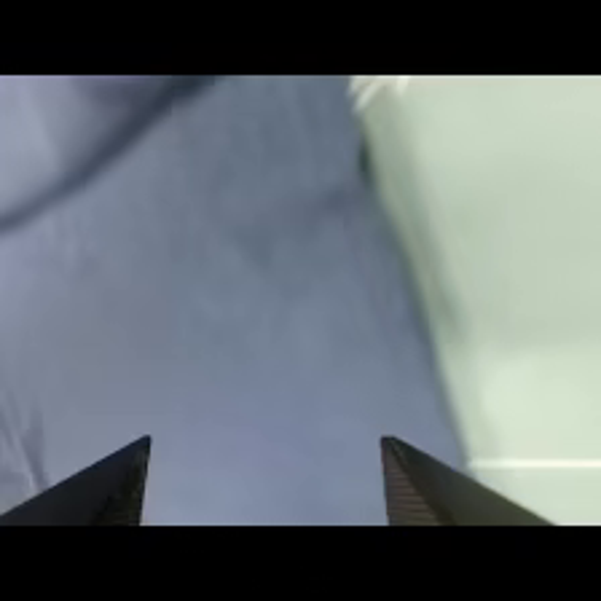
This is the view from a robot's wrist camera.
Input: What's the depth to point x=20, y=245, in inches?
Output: About 13 inches.
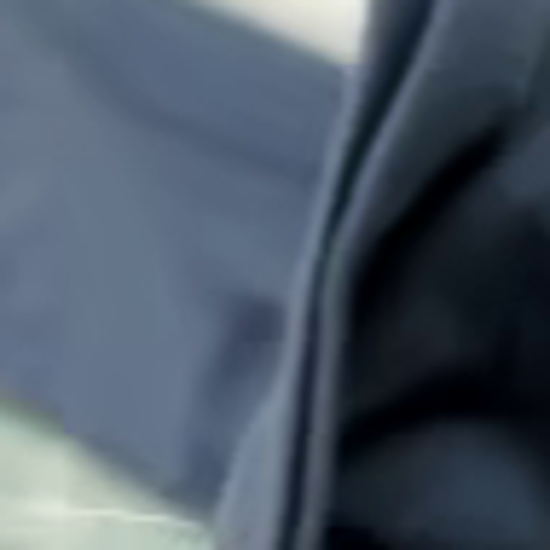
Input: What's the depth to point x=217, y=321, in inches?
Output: About 16 inches.
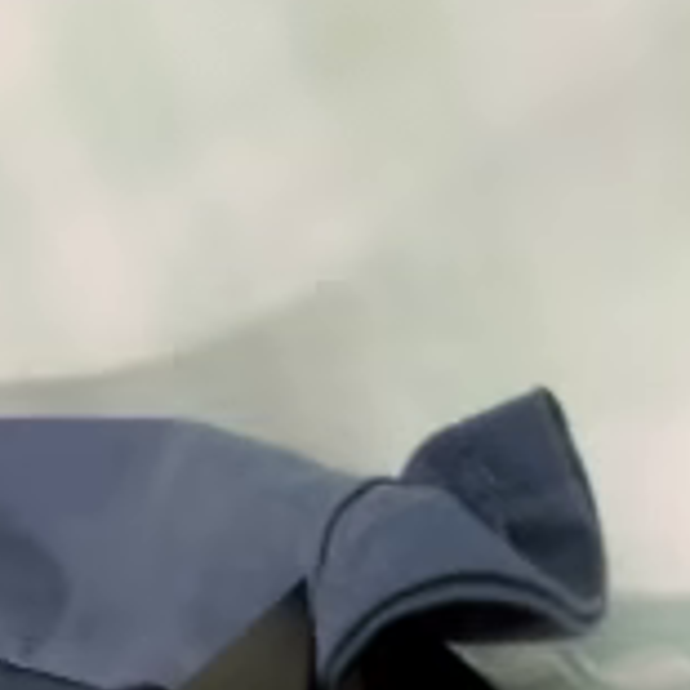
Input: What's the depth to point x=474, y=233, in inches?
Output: About 10 inches.
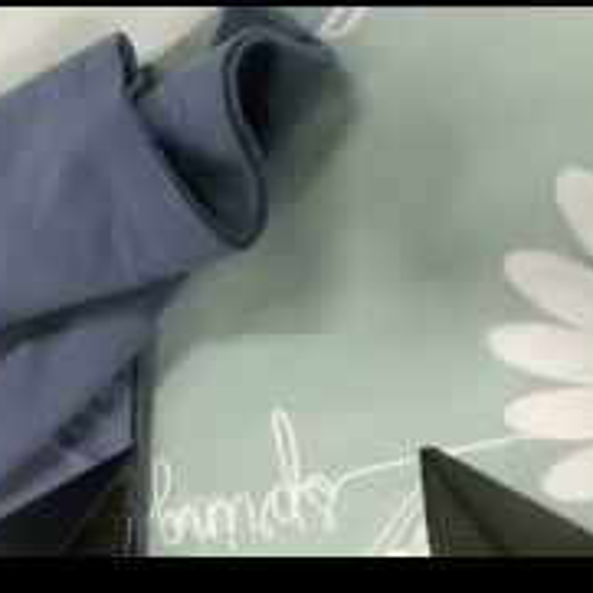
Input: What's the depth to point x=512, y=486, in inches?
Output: About 8 inches.
